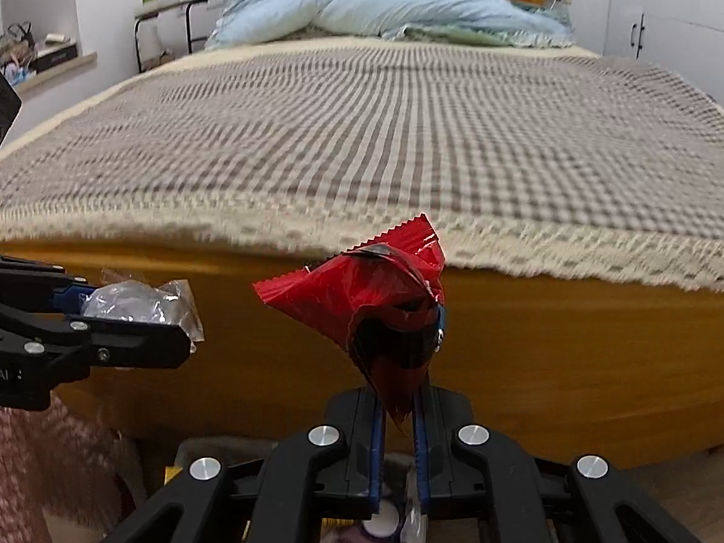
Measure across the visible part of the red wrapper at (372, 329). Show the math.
Physical span ≈ 4.4 cm
Edge pixels: (341, 253), (407, 414)
Span in the image = √((407 − 341)² + (414 − 253)²) = 174 px
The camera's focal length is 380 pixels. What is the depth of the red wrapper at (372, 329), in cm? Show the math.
Distance = focal length × physical span / span in the image = 380 × 4.4 / 174 = 9.6 cm
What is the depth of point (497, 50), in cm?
98.5
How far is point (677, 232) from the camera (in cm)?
21.0
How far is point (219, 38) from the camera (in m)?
1.354
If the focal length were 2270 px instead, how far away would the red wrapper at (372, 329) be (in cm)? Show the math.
Distance = focal length × physical span / span in the image = 2270 × 4.4 / 174 = 57.4 cm
